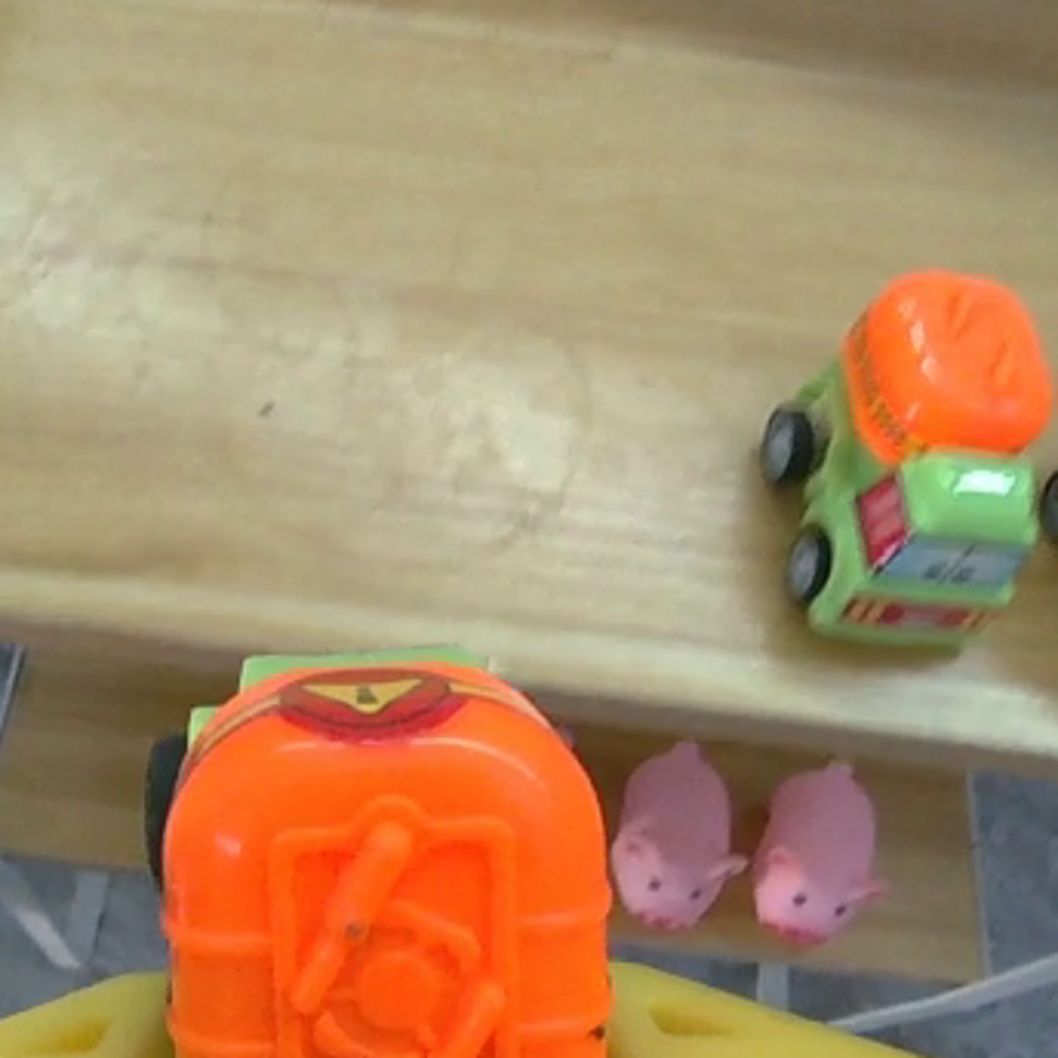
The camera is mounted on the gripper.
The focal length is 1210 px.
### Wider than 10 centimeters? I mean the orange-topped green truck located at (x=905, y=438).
no

